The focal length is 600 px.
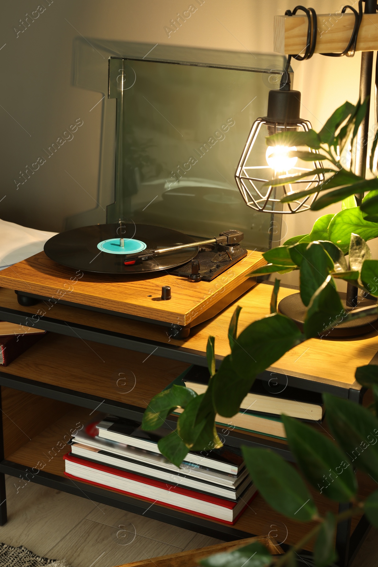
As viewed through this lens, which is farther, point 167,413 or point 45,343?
point 45,343

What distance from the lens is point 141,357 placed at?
139cm

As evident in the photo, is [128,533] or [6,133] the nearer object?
[128,533]

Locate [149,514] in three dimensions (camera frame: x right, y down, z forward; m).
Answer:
(-0.08, 0.47, 1.19)

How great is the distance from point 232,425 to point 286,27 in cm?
71

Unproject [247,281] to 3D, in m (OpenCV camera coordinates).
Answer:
(0.13, 0.00, 1.28)

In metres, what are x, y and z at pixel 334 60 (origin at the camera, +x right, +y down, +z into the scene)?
(0.32, -0.48, 1.31)

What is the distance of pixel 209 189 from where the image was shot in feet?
4.86

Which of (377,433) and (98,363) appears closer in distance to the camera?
(377,433)

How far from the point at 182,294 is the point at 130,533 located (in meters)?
0.61

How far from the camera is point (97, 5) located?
61.1 inches

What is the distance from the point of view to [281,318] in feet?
1.21

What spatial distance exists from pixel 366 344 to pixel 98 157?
3.05 ft

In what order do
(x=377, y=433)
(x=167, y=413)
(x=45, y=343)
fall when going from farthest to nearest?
(x=45, y=343), (x=167, y=413), (x=377, y=433)

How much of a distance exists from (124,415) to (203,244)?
1.32ft

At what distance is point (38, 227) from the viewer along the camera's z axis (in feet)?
5.98

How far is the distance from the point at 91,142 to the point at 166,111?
0.27m

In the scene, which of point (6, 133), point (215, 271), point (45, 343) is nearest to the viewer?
point (215, 271)

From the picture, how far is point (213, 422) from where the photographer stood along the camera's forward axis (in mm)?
445

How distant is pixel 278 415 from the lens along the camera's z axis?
1047mm

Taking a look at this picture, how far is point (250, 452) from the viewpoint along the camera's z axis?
0.26 m

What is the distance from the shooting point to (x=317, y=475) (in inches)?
10.0

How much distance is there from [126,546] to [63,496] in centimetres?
24
